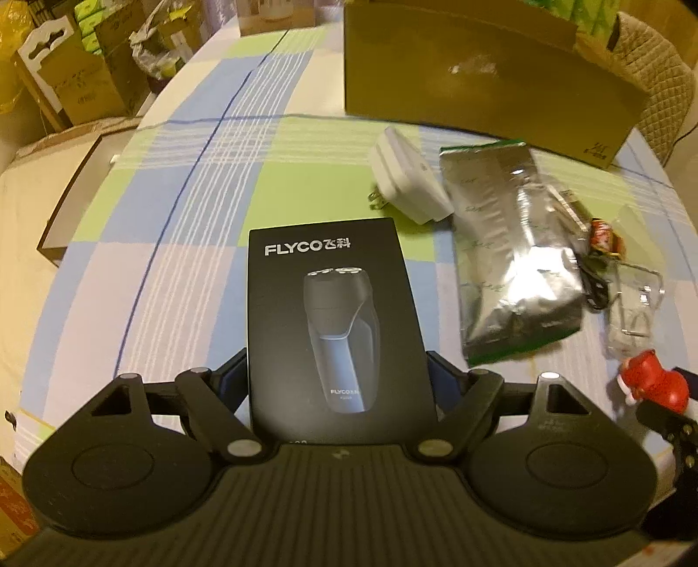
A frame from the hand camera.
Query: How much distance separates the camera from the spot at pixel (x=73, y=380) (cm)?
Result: 18.2
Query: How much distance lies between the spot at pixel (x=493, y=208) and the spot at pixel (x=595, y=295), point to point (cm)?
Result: 11.8
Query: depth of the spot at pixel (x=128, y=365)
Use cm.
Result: 19.2
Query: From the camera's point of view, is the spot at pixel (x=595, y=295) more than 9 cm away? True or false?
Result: true
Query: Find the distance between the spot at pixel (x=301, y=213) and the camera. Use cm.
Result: 25.4
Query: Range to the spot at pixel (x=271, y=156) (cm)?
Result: 28.8
